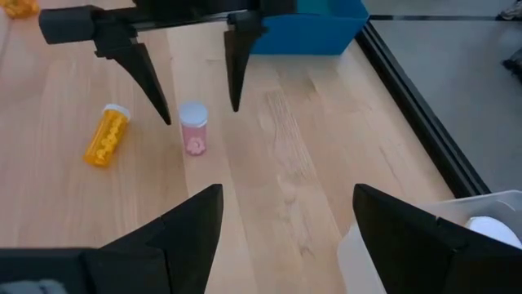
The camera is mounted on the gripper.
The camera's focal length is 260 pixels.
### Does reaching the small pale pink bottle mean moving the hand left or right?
left

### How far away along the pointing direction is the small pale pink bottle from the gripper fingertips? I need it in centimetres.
14.0

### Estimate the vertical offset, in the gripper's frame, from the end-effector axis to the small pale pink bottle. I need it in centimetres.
up: 0.5

